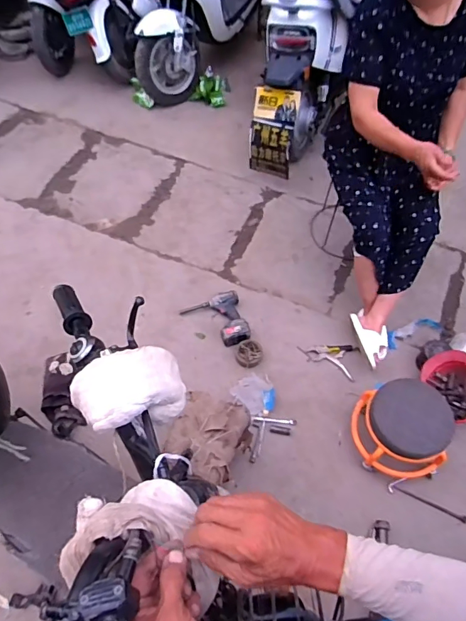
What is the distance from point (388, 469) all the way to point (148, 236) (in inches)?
57.85

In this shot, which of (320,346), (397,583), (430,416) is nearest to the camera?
(397,583)

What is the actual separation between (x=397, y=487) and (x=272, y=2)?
194.3cm

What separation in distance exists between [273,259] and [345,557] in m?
1.695

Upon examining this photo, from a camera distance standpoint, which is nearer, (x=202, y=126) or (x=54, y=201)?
(x=54, y=201)

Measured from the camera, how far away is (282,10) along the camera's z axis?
1894 mm

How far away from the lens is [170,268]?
6.365 feet

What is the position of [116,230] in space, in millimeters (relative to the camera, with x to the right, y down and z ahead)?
(-552, -369, 2139)

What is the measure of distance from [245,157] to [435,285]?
3.882 feet

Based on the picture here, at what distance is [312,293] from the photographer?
6.385 ft

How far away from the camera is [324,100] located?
2.175 meters

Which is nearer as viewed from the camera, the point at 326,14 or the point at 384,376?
the point at 384,376

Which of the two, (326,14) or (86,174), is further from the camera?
(86,174)

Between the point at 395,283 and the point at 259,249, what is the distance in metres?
0.666

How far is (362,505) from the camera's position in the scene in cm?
138.1

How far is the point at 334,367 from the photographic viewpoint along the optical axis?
5.572ft

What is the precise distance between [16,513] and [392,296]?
4.717 ft

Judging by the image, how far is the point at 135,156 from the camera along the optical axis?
243.5 cm

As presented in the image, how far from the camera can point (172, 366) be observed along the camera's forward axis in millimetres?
643

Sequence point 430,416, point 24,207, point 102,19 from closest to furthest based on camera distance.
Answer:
point 430,416, point 24,207, point 102,19

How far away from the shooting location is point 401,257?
1617 mm

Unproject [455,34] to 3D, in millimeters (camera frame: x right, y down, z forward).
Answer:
(634, -774, 1293)

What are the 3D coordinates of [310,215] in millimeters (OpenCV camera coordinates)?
(390, -465, 2203)
